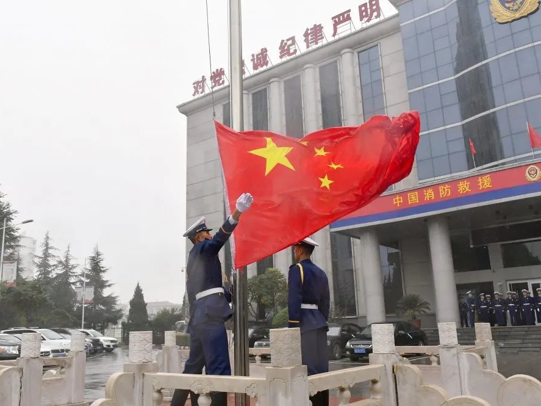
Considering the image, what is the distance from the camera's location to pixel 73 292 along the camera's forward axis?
139ft

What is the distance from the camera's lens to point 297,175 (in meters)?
4.48

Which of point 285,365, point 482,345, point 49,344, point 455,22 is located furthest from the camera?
point 455,22

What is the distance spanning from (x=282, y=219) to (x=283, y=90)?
94.3 feet

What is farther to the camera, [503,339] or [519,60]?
[519,60]

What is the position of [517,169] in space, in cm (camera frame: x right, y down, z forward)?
(861, -117, 1727)

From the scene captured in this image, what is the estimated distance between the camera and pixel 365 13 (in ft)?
94.5

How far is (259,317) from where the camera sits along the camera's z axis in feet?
93.5

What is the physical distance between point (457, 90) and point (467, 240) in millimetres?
7250

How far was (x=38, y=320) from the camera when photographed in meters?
33.0

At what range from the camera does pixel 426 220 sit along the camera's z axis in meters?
20.6

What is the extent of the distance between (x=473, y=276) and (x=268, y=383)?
22554mm

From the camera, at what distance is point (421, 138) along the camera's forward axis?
81.5 ft

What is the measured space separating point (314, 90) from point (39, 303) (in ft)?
70.9

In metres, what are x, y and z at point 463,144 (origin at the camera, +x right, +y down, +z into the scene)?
(9.16, -2.77, 23.41)

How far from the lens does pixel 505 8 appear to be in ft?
72.9

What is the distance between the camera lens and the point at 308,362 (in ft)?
13.3

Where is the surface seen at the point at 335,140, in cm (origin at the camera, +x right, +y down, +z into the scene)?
(62, -59, 464)

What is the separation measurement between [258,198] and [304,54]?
28.0 metres

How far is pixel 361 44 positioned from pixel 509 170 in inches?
568

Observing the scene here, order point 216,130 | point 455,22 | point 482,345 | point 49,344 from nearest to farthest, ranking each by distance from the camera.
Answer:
point 216,130, point 482,345, point 49,344, point 455,22

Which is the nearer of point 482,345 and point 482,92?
point 482,345

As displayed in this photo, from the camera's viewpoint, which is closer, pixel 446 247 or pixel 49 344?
pixel 49 344
